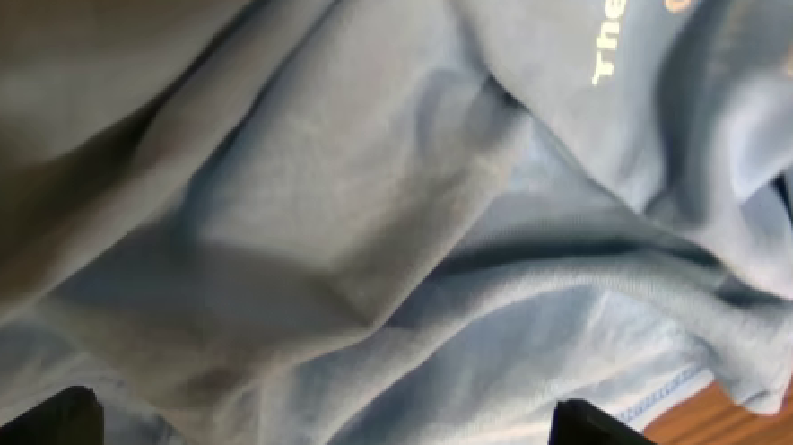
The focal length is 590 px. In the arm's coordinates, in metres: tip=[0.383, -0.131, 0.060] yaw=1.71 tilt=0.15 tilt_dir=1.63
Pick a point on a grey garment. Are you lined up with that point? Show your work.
Grey garment: pixel (354, 169)
Going straight down, the gripper lands at: (291, 237)
Gap right in the image ≈ 0.016 m
Gap up in the image ≈ 0.018 m
Image right, in the arm's axes = (cos(yaw), sin(yaw)) = (cos(1.71), sin(1.71)) = (-0.139, 0.990)
Image up, in the arm's axes = (-sin(yaw), cos(yaw)) = (-0.990, -0.139)
Move = gap right × image right + gap up × image up = 0.016 × (-0.139, 0.990) + 0.018 × (-0.990, -0.139) = (-0.020, 0.013) m
Target = tip + move = (0.383, -0.131) + (-0.020, 0.013) = (0.363, -0.118) m
Length of the move = √((-0.020)² + 0.013²) = 0.024 m
Lined up (within 0.02 m)? 0.024 ≥ 0.02, so no
